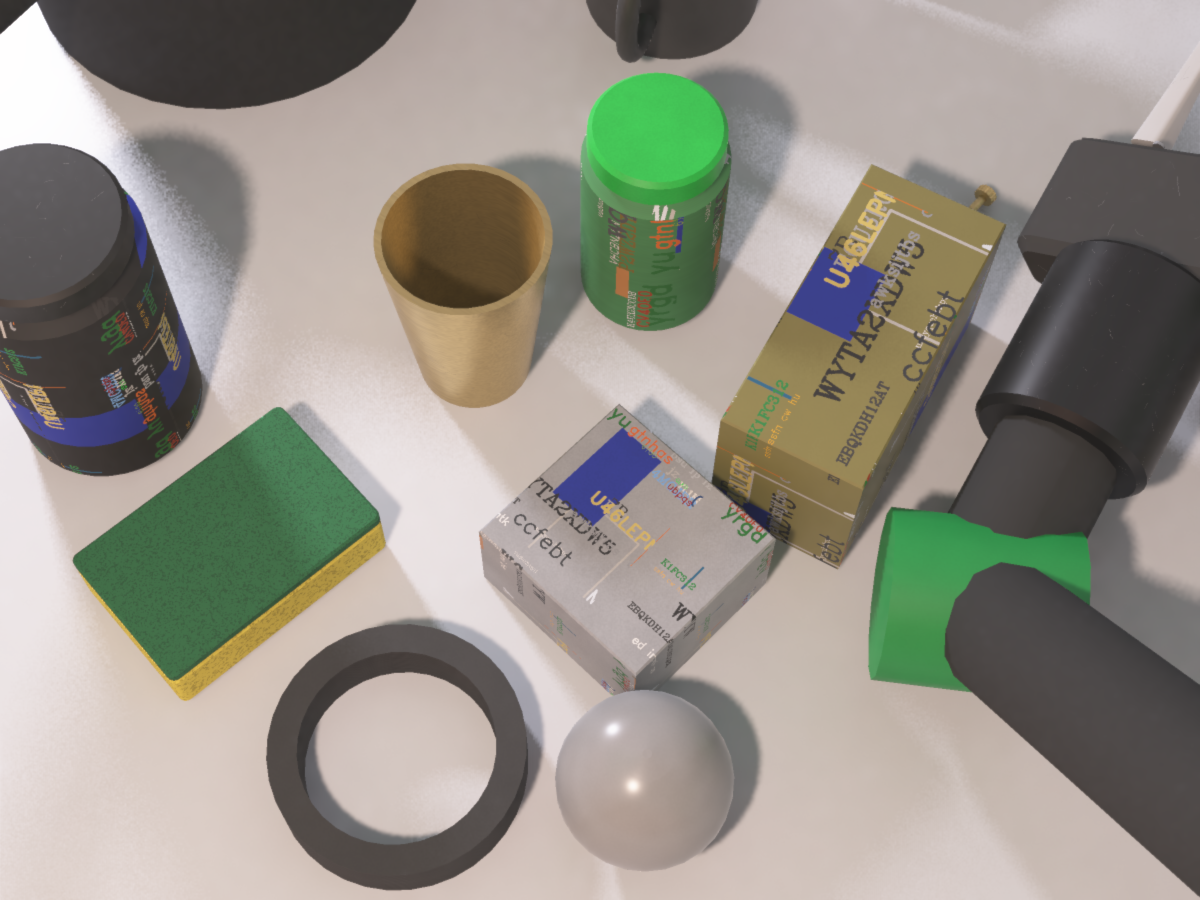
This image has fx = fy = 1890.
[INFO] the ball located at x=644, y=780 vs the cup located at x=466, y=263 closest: the ball
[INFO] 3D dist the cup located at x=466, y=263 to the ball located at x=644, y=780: 245 millimetres
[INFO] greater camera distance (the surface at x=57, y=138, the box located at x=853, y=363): the surface at x=57, y=138
